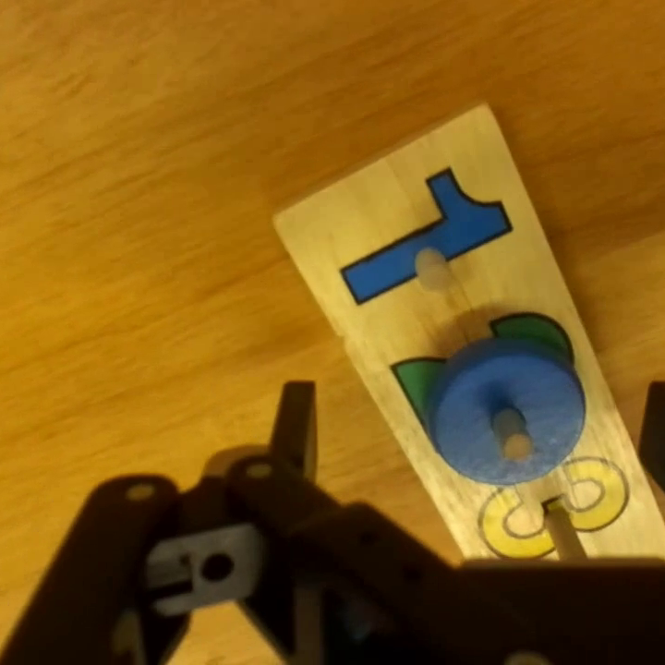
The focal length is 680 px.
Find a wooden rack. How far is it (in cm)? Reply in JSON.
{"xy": [526, 286], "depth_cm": 16.6}
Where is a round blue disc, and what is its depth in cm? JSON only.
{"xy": [469, 425], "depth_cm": 16.3}
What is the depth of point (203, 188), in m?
0.160
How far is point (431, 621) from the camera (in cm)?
7.5
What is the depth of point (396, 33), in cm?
14.9
